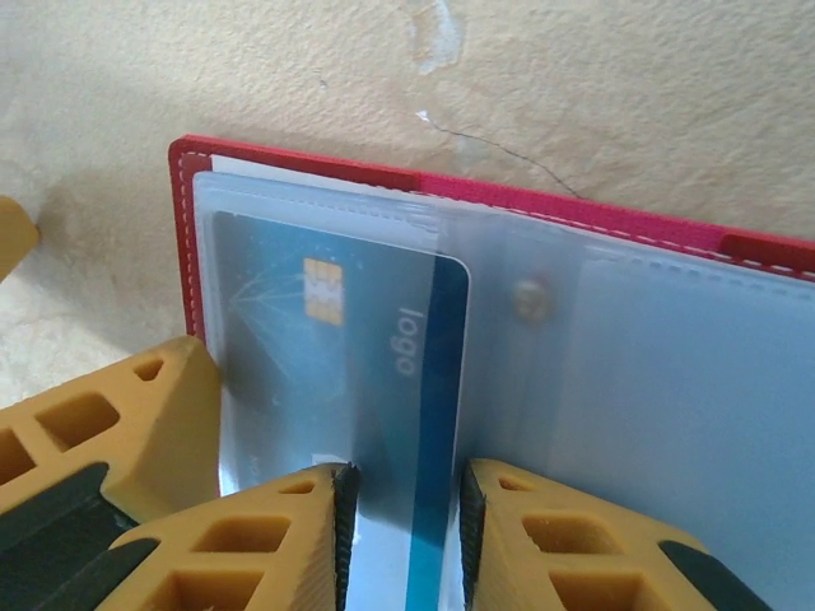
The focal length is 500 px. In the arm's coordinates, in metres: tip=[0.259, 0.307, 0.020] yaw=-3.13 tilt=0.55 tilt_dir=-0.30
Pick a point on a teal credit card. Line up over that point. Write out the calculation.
Teal credit card: at (340, 337)
Spot straight below the gripper: (408, 483)
Offset right in the picture ≈ -0.012 m
Offset up in the picture ≈ 0.027 m
Picture right, in the arm's axes = (cos(yaw), sin(yaw)) = (cos(-3.13), sin(-3.13)) = (-1.000, -0.012)
Picture up, in the arm's axes = (-sin(yaw), cos(yaw)) = (0.012, -1.000)
Move = offset right × picture right + offset up × picture up = -0.012 × (-1.000, -0.012) + 0.027 × (0.012, -1.000) = (0.012, -0.027) m
New position = tip + move = (0.259, 0.307) + (0.012, -0.027) = (0.271, 0.280) m
Length of the move = √(0.012² + (-0.027)²) = 0.030 m
Already lined up (within 0.02 m)? 0.030 ≥ 0.02, so no
